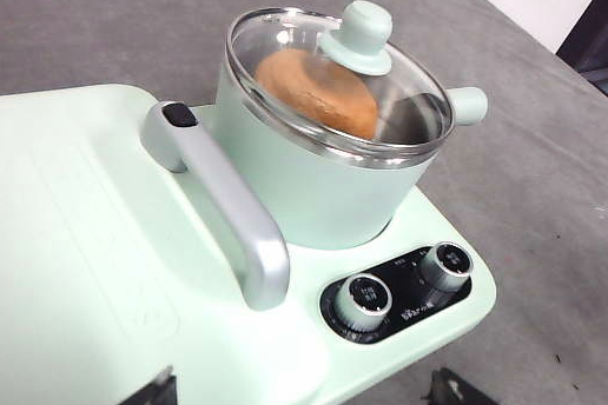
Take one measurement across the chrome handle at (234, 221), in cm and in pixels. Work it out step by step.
Actual size ≈ 13.7 cm
Edges: (157, 103), (283, 297)
Size in pixels = sqrt((283 - 157)^2 + (297 - 103)^2) = 231 px
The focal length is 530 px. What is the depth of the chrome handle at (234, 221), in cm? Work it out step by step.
Distance = focal length * actual size / size in pixels = 530 * 13.7 / 231 = 31.4 cm
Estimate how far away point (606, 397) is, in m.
0.447
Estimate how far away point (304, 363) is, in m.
0.280
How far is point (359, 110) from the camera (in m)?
0.357
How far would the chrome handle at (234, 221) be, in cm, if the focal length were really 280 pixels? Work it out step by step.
Distance = focal length * actual size / size in pixels = 280 * 13.7 / 231 = 16.6 cm
